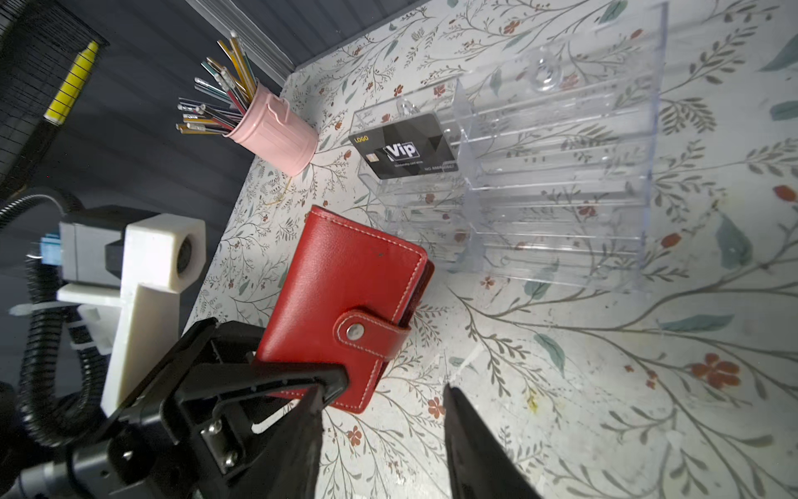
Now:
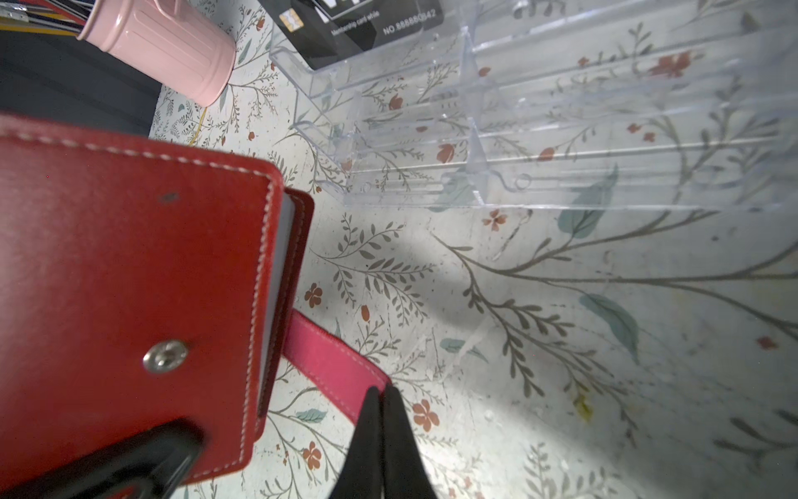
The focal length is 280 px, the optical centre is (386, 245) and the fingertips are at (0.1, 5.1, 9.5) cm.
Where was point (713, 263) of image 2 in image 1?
[605, 320]
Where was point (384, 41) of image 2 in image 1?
[424, 173]
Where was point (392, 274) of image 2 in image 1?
[420, 311]
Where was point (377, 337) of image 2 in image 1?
[407, 353]
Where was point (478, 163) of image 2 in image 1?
[478, 246]
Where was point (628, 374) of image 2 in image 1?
[558, 384]
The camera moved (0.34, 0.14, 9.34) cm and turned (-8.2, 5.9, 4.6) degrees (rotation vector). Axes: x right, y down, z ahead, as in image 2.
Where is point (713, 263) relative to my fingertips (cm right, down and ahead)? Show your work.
In image 1: (605, 320)
Lens distortion: small
Corrected for the turn = (605, 320) rotated by (8.2, -5.9, -4.6) degrees = (561, 260)
Disparity in x = 561 − 713 = -152 px
Pixels from centre = 561 − 386 = 175 px
Depth = (focal length × move right − pixels from centre × move ahead) ÷ disparity = (280 × 0.34 − 175 × 9.34) ÷ (-152) = (95.2 − 1634.5) ÷ (-152) = -1539.3 ÷ (-152) = 10.1 cm
Right of the camera = (x − centre x) × depth ÷ focal length = (713 − 386) × 10.1 ÷ 280 = 11.8 cm
Down from the camera = (y − centre y) × depth ÷ focal length = (263 − 245) × 10.1 ÷ 280 = 0.6 cm
Offset = (right, down, depth) − fingertips = (11.8, 0.6, 10.1) − (0.1, 5.1, 9.5) = (11.7, -4.5, 0.6) cm
Would closing now pinch that exact spot? no
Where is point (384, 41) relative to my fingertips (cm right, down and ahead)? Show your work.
In image 1: (424, 173)
Lens distortion: small
Corrected for the turn = (424, 173) rotated by (8.2, -5.9, -4.6) degrees = (388, 127)
Disparity in y = 127 − 41 = 86 px
Pixels from centre = 127 − 245 = -118 px
Depth = (focal length × move down − pixels from centre × move ahead) ÷ disparity = (280 × 0.14 − (-118) × 9.34) ÷ 86 = (39.2 − (-1102.12)) ÷ 86 = 1141.32 ÷ 86 = 13.3 cm
Right of the camera ≈ -0.1 cm
Down from the camera ≈ -9.0 cm
Offset = (right, down, depth) − fingertips = (-0.1, -9.0, 13.3) − (0.1, 5.1, 9.5) = (-0.2, -14.1, 3.8) cm
Would closing now pinch that exact spot? no
